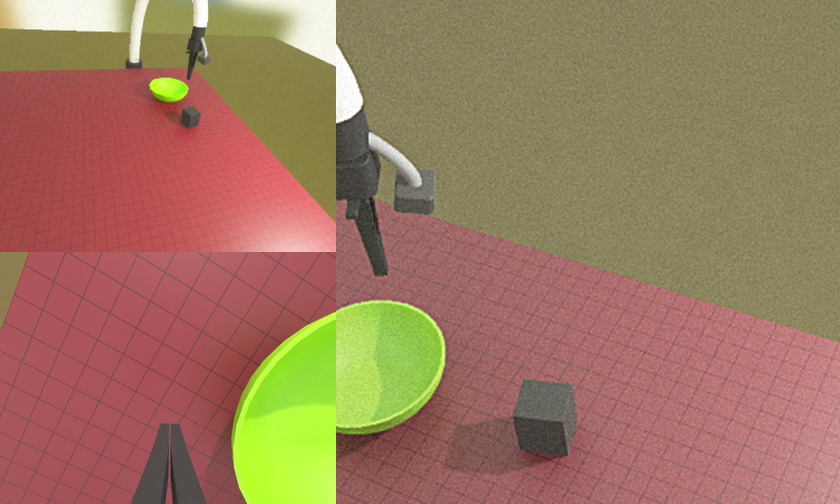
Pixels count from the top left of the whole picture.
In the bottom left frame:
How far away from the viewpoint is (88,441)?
0.169 metres

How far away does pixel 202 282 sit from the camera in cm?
14.1

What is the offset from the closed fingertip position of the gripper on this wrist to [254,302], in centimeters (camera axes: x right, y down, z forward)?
(6.3, -8.7, 3.8)

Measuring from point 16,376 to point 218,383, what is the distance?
0.532 feet

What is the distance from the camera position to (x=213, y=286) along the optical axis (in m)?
0.141

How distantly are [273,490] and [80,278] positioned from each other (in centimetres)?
21.3

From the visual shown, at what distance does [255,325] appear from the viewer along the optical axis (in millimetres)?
148

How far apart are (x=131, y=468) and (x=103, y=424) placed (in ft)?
0.156

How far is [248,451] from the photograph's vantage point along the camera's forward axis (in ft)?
0.487

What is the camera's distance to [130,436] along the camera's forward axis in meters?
0.168

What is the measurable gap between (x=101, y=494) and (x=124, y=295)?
6.90 inches

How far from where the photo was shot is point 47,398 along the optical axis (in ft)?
0.526

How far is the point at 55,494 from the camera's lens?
0.181 meters

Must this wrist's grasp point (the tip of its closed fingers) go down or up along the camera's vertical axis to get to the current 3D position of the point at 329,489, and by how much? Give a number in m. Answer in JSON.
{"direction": "down", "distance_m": 0.058}

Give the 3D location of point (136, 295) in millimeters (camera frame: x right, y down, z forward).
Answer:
(-23, -60, 143)

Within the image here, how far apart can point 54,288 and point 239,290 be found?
0.443ft

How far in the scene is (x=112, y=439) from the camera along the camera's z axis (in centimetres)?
16.9

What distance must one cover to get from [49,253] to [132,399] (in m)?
0.121

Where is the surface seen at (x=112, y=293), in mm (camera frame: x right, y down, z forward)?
(-41, -62, 142)

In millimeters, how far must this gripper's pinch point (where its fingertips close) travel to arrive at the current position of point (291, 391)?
111

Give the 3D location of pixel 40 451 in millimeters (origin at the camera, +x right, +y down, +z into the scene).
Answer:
(-112, 65, 171)
